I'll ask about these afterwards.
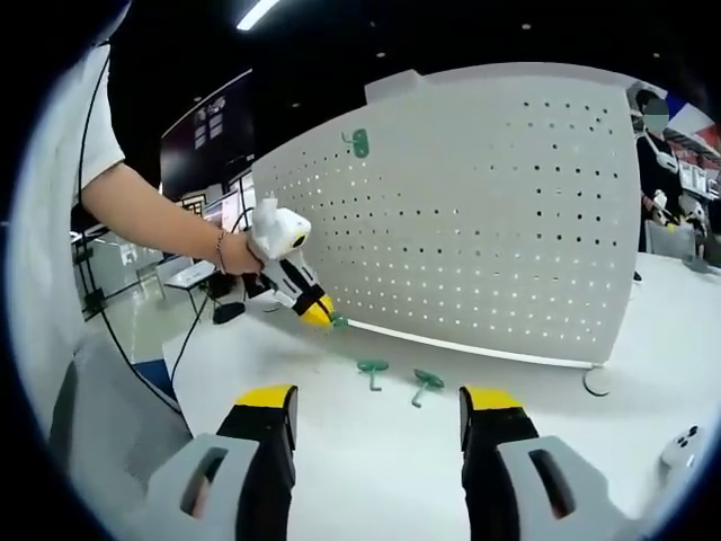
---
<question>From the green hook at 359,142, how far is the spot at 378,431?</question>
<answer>About 38.0 cm.</answer>
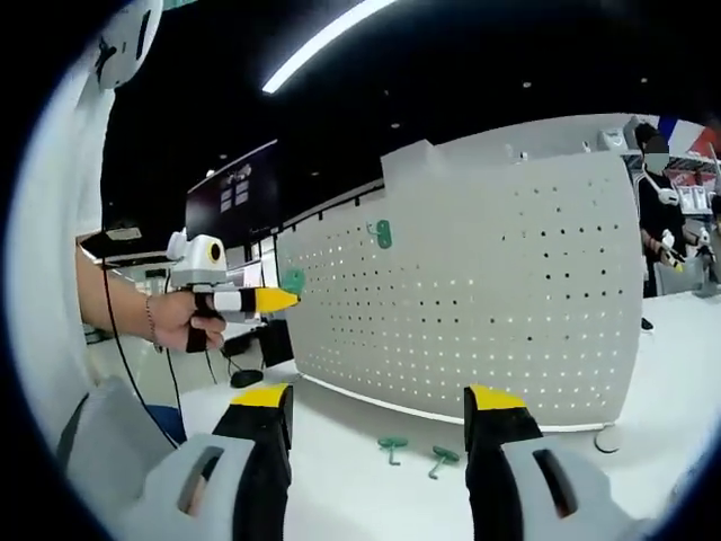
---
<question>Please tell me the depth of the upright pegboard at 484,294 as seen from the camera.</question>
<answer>About 28.5 cm.</answer>
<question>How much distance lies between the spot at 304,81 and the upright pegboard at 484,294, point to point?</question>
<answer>About 264.2 cm.</answer>
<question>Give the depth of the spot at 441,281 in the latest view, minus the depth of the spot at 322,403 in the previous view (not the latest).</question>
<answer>5.1 cm.</answer>
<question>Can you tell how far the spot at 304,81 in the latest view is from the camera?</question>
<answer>About 175.1 cm.</answer>
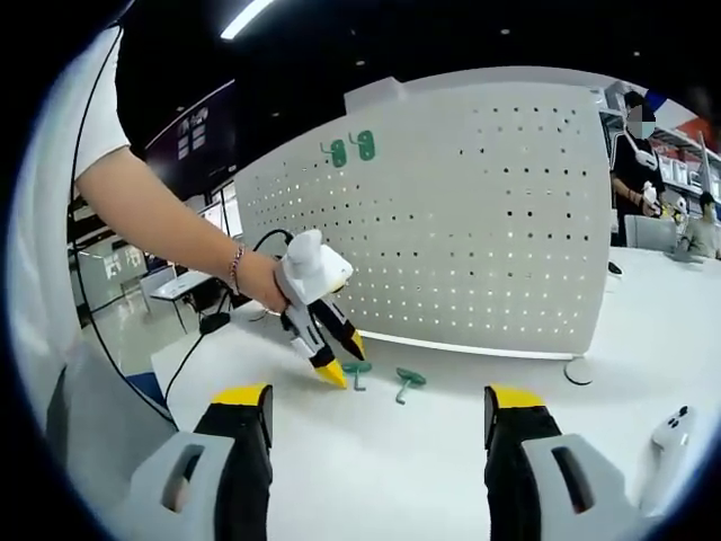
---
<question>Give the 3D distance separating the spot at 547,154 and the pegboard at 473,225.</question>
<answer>About 13.4 cm.</answer>
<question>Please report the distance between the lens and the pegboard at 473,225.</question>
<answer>About 27.2 cm.</answer>
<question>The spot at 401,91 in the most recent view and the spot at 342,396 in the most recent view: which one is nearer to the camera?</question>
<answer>The spot at 342,396 in the most recent view.</answer>
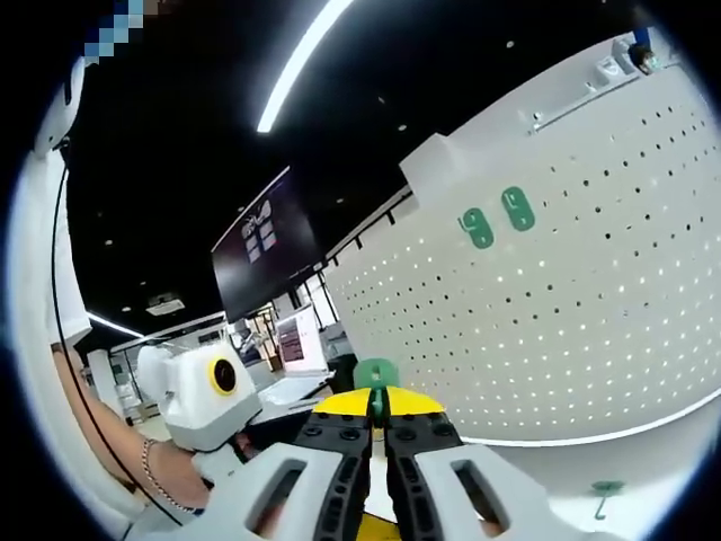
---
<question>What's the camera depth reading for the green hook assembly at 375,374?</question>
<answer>About 12.5 cm.</answer>
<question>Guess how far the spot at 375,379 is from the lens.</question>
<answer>About 12.3 cm.</answer>
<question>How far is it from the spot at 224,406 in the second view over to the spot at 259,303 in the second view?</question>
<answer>About 38.1 cm.</answer>
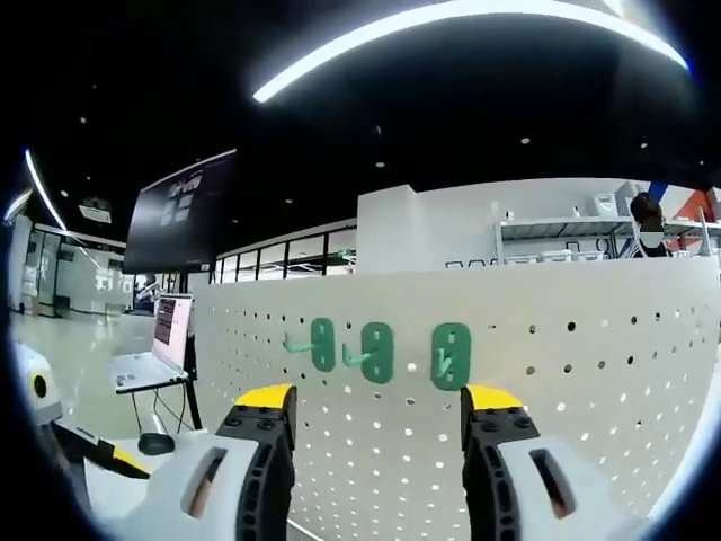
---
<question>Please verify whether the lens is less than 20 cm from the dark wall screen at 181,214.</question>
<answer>Nope.</answer>
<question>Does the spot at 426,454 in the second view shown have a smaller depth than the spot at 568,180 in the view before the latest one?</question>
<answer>Nope.</answer>
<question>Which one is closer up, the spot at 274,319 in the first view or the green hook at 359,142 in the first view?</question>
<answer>The green hook at 359,142 in the first view.</answer>
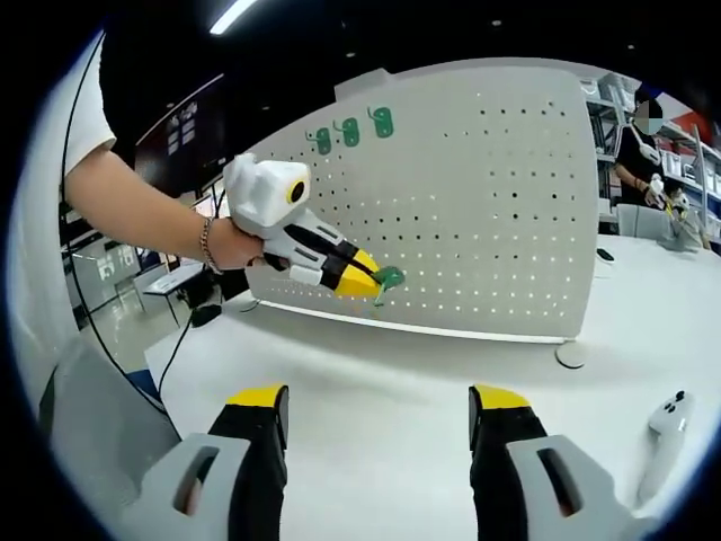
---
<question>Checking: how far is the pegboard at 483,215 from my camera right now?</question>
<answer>About 26.3 cm.</answer>
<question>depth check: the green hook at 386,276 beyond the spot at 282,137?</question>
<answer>Nope.</answer>
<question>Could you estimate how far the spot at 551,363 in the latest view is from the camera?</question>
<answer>About 23.5 cm.</answer>
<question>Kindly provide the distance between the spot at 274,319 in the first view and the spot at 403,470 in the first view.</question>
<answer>About 44.5 cm.</answer>
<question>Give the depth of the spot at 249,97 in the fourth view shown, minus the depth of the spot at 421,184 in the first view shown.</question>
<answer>115.3 cm.</answer>
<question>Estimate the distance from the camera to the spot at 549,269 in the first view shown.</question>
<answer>About 22.7 cm.</answer>
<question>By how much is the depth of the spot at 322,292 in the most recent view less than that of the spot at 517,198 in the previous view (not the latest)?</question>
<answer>176.3 cm.</answer>
